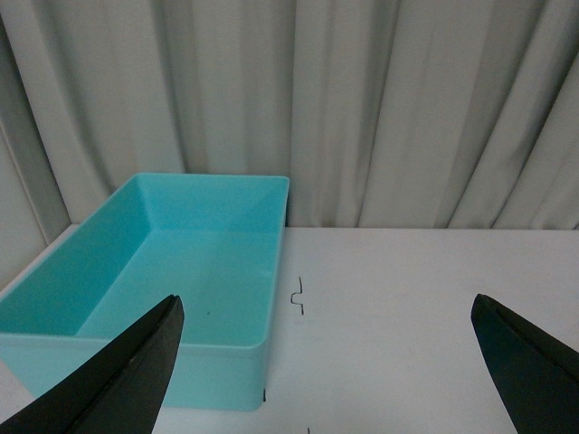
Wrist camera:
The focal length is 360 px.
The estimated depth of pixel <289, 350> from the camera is 40.1 cm.
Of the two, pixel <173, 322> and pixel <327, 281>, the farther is pixel <327, 281>.
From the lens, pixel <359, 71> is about 47.3 cm away.
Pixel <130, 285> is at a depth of 48.8 cm.
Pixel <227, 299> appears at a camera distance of 46.4 cm.
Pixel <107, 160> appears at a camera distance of 57.5 cm.
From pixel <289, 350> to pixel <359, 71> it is 36.0 cm.
